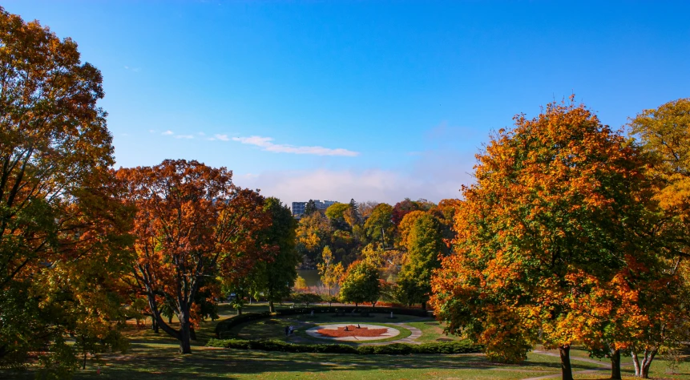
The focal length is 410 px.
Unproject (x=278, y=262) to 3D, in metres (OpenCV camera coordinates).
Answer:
(-7.26, 7.92, 44.53)

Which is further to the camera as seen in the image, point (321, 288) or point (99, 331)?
point (321, 288)

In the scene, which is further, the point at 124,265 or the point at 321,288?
the point at 321,288

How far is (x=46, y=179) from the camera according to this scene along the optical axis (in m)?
13.9

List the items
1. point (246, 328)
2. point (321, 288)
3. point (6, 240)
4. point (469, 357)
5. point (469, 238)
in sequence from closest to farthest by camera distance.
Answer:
point (6, 240) < point (469, 238) < point (469, 357) < point (246, 328) < point (321, 288)

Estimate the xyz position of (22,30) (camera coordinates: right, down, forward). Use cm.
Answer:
(-1033, -509, 1305)

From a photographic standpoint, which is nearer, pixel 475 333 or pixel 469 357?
pixel 475 333

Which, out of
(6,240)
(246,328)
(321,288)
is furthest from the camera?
(321,288)

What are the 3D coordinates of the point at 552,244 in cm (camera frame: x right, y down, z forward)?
(702, 183, 1380)

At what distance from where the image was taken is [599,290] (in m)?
12.0

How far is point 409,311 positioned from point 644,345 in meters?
37.2

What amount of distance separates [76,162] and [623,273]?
18.0m

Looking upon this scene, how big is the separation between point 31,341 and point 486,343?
14371mm

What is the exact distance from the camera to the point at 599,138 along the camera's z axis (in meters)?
14.6

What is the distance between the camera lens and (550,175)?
546 inches

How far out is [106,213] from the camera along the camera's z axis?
14.5m

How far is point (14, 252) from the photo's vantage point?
38.2ft

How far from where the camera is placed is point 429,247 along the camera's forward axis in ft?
160

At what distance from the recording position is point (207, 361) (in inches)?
845

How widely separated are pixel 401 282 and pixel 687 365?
93.6 feet

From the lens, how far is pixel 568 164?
48.9 feet

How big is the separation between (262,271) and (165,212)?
62.4ft

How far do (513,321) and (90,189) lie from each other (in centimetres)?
1511
